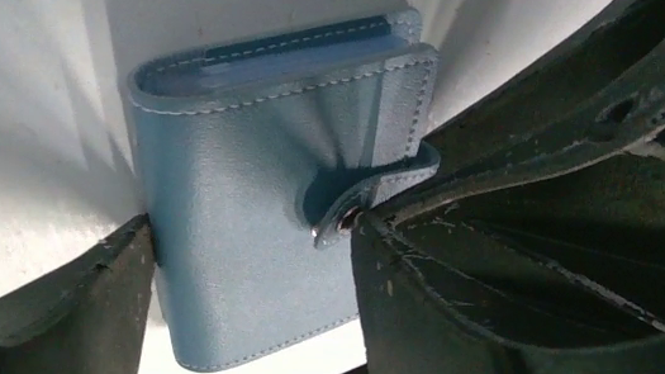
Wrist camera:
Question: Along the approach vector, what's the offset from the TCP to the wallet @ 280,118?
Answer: Roughly 0.5 cm.

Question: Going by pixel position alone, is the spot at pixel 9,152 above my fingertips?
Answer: Yes.

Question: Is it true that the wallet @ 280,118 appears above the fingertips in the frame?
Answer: Yes.

